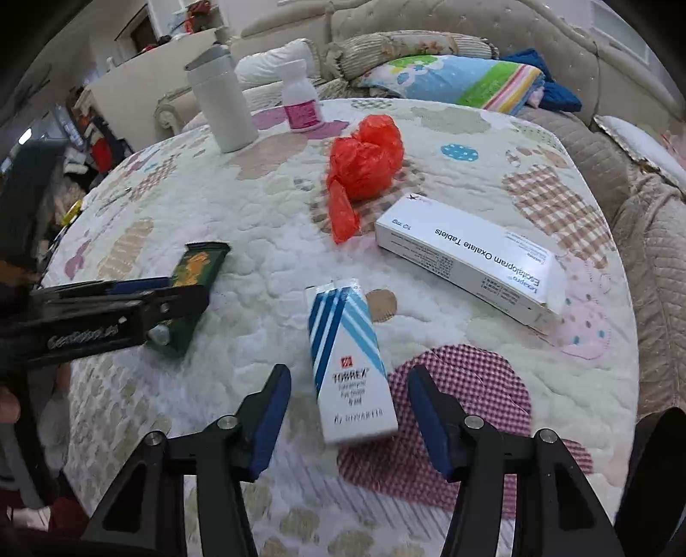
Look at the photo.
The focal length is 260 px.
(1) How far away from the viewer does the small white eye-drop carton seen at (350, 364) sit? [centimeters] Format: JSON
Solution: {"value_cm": 11.1}
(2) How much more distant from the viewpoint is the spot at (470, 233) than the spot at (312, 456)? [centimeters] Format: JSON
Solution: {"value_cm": 2.9}
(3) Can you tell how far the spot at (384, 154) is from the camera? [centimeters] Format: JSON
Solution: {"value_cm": 16.4}
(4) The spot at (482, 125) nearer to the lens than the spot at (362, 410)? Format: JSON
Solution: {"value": false}
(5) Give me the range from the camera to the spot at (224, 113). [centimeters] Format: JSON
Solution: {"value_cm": 26.5}
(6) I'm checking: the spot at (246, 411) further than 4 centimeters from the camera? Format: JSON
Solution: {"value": true}
